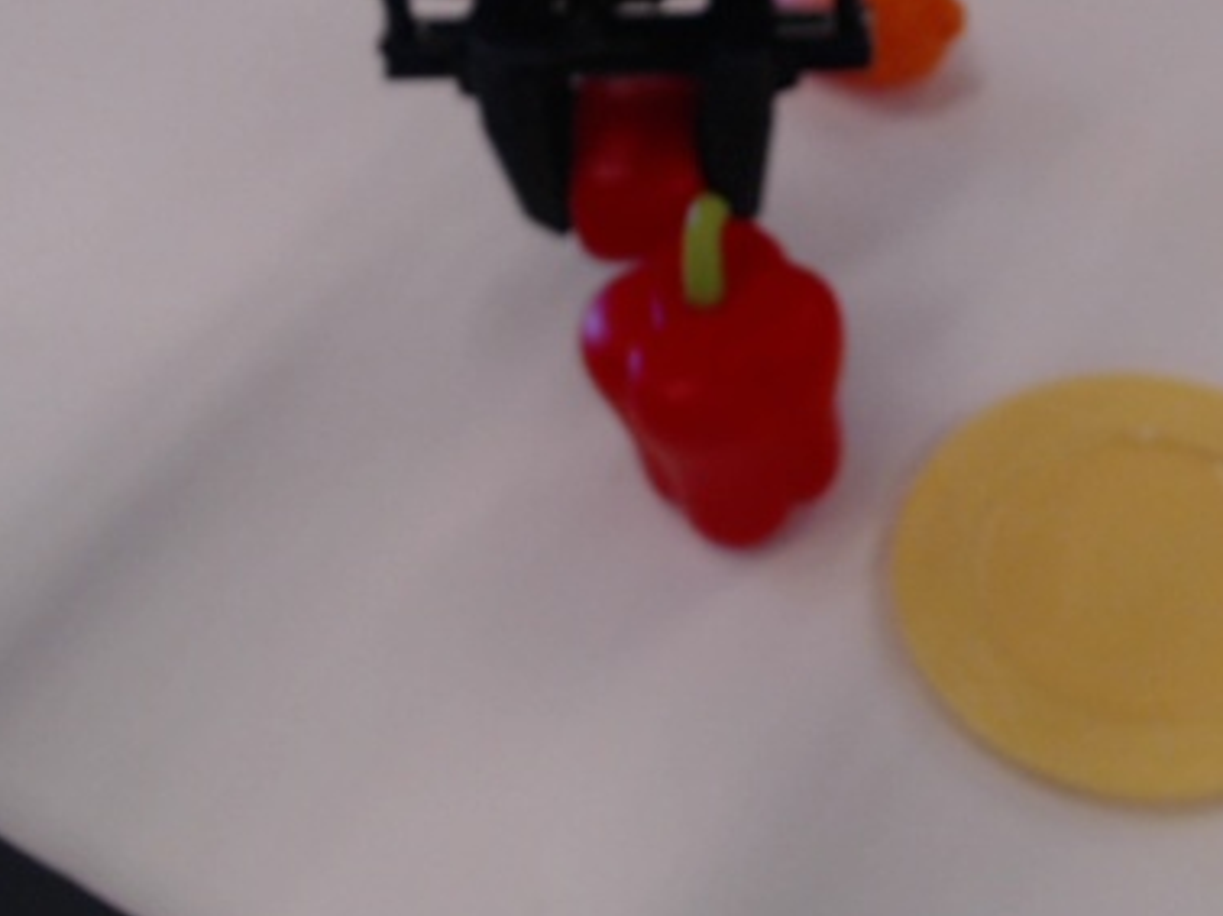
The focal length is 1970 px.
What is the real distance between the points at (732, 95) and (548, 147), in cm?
4.2
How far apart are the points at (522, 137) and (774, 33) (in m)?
0.058
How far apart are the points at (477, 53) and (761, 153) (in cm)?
6.2
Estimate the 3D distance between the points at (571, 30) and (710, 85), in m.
0.032
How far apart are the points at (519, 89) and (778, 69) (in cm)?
5.3
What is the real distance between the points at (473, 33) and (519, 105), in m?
0.017
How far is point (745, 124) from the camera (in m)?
0.406
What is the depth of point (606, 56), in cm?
40.6
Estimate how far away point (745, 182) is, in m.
0.419
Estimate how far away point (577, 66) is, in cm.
40.8
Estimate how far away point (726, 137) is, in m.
0.409
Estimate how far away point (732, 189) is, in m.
0.421
